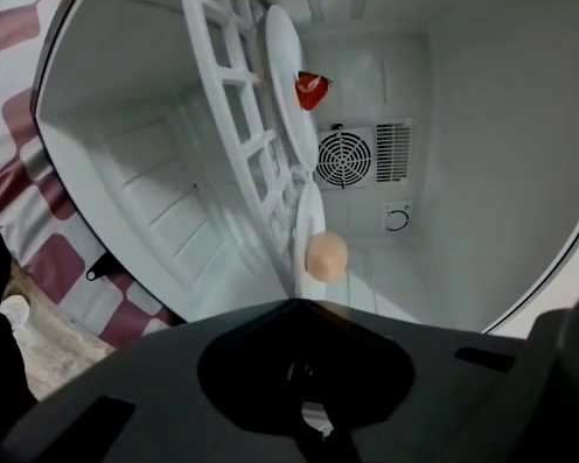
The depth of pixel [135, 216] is 18.7 centimeters.
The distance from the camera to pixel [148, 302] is 24.4 centimeters.
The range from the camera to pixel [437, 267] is 20.6 centimeters.
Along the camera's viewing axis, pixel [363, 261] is 29.2 centimeters out.
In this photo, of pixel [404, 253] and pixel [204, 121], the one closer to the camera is pixel [204, 121].
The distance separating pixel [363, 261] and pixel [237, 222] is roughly 25.8 centimeters.
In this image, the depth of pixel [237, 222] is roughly 36.2 centimeters.
